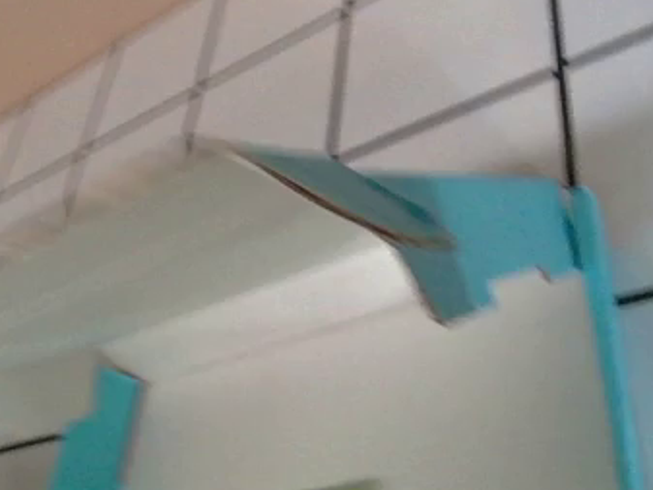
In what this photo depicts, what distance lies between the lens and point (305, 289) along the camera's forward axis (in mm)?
276

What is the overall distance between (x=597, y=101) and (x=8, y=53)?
44.8 centimetres

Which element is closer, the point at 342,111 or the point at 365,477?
the point at 365,477

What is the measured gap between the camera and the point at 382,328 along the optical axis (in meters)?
0.258

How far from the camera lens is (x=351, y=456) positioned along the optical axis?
0.236 metres

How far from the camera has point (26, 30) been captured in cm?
54.3

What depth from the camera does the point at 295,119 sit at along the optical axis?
361 millimetres

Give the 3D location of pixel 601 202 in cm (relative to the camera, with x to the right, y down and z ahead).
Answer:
(8.4, -1.3, 23.4)

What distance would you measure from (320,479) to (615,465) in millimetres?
93

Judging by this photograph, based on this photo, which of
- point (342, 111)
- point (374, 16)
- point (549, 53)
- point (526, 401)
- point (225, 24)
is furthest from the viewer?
point (225, 24)

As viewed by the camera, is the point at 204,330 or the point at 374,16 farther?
the point at 374,16

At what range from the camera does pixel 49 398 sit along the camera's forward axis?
0.889 ft

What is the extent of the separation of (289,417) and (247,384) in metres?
0.029

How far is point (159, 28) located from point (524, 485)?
410 mm

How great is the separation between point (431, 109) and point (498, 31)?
40 millimetres

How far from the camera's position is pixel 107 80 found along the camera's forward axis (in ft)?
1.724

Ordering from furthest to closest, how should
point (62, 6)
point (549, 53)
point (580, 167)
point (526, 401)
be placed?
1. point (62, 6)
2. point (549, 53)
3. point (580, 167)
4. point (526, 401)

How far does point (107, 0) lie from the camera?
518mm

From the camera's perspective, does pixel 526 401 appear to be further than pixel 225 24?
No

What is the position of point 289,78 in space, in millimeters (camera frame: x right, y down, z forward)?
(-18, -80, 384)

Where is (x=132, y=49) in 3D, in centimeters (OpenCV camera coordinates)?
(-12.9, -12.9, 52.5)

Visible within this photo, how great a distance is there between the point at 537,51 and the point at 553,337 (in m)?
0.121

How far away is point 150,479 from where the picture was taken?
287 mm
